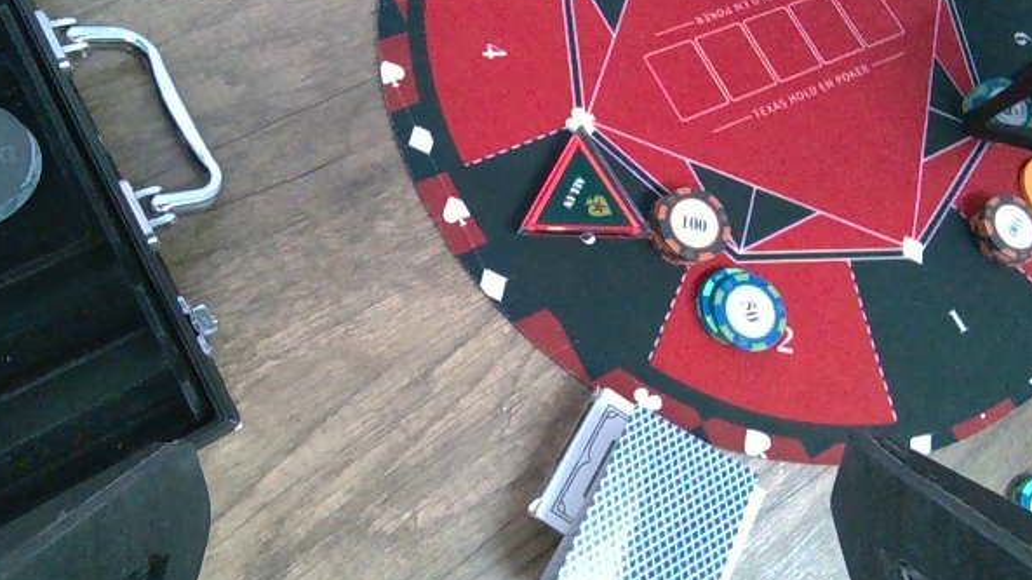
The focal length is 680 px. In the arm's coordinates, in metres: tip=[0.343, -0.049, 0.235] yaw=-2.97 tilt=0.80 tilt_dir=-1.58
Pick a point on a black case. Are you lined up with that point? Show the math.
Black case: at (82, 366)
Spot straight below the gripper: (431, 482)
Offset right in the image ≈ -0.146 m
Offset up in the image ≈ 0.047 m
Image right, in the arm's axes = (cos(yaw), sin(yaw)) = (cos(-2.97), sin(-2.97)) = (-0.985, -0.171)
Image up, in the arm's axes = (-sin(yaw), cos(yaw)) = (0.171, -0.985)
Move = offset right · image right + offset up · image up = -0.146 · (-0.985, -0.171) + 0.047 · (0.171, -0.985) = (0.152, -0.021) m
New position = tip + move = (0.343, -0.049) + (0.152, -0.021) = (0.495, -0.070) m
Distance to move = √(0.152² + (-0.021)²) = 0.153 m
Lined up (within 0.02 m)? 0.153 ≥ 0.02, so no
